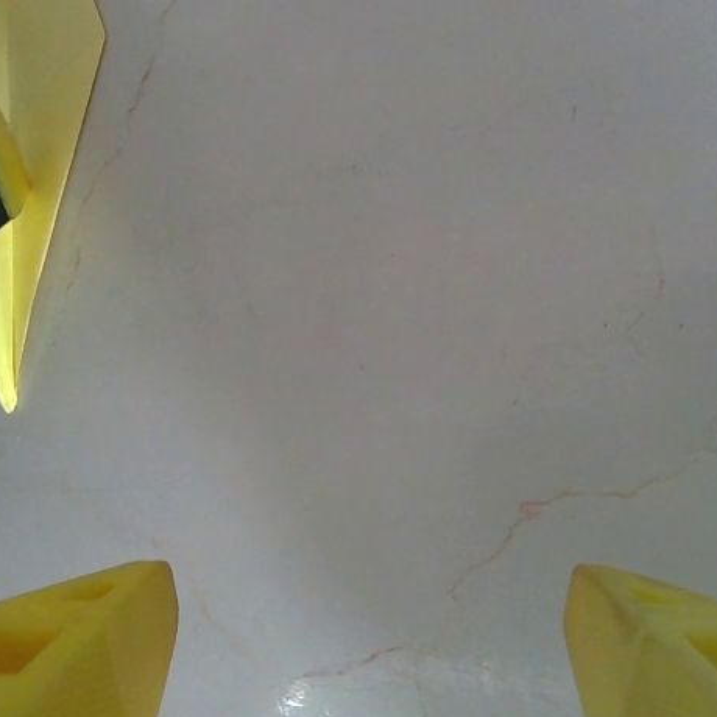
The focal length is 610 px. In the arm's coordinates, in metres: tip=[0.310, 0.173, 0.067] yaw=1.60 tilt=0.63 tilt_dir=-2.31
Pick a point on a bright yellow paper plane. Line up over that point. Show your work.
Bright yellow paper plane: at (17, 61)
Spot straight below the gripper: (482, 510)
Offset right in the image ≈ -0.166 m
Offset up in the image ≈ 0.137 m
Image right, in the arm's axes = (cos(yaw), sin(yaw)) = (cos(1.60), sin(1.60)) = (-0.029, 1.000)
Image up, in the arm's axes = (-sin(yaw), cos(yaw)) = (-1.000, -0.029)
Move = offset right * image right + offset up * image up = -0.166 * (-0.029, 1.000) + 0.137 * (-1.000, -0.029) = (-0.132, -0.170) m
Goal = tip + move = (0.310, 0.173) + (-0.132, -0.170) = (0.178, 0.003) m
Length of the move = sqrt((-0.132)^2 + (-0.170)^2) = 0.215 m
Already lined up (within 0.02 m)? 0.215 >= 0.02, so no
